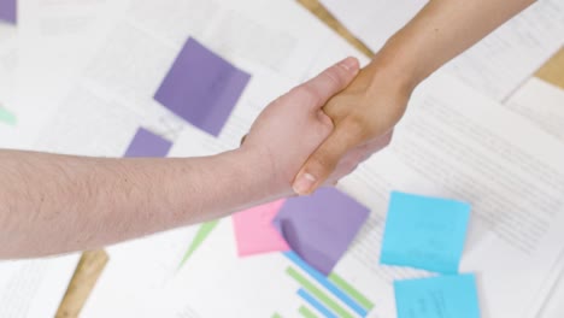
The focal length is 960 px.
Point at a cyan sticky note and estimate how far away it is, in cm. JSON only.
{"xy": [424, 233], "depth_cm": 86.4}
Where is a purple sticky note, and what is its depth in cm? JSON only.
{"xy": [201, 87], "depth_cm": 91.3}
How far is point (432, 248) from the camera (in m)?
0.858
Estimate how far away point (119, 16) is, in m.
0.937
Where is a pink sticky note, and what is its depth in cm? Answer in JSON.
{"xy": [258, 230], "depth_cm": 88.7}
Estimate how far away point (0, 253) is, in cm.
66.0
